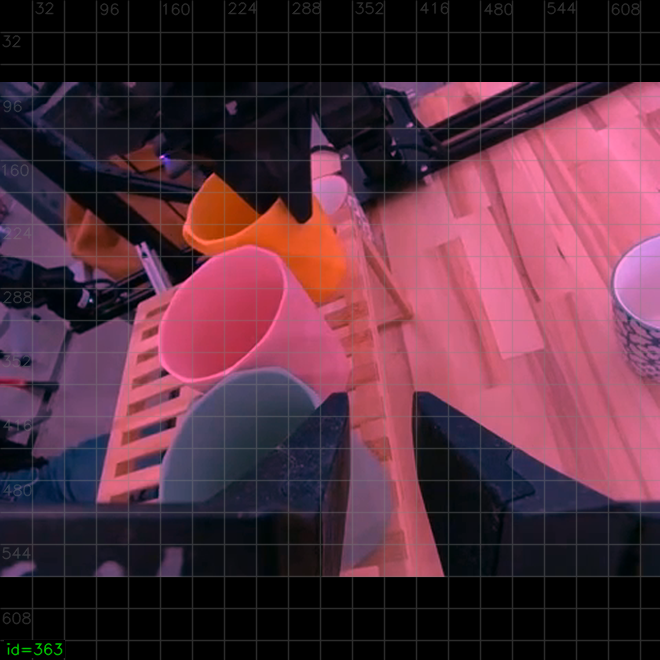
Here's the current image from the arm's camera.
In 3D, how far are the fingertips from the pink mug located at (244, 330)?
approx 19.7 cm
